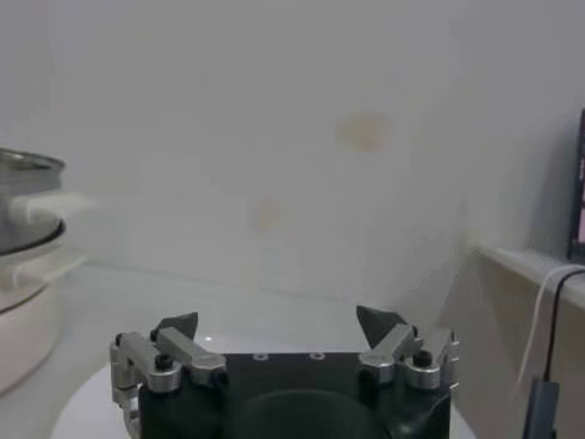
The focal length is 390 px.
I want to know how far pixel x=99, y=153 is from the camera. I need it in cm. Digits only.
70.4
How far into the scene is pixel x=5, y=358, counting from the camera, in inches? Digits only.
13.7
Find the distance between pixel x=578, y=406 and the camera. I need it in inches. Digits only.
30.8
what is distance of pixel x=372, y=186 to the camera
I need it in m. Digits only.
0.733
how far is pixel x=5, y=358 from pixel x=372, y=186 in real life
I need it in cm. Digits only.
59.9
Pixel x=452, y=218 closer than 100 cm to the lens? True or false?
True
